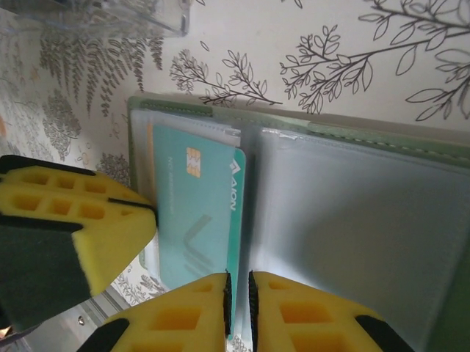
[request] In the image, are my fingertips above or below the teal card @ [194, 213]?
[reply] The fingertips appear below the teal card @ [194, 213] in the image.
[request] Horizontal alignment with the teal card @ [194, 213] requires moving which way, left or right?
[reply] I'm going with left.
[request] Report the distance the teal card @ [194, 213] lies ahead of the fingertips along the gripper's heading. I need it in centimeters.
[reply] Still 3.3cm.
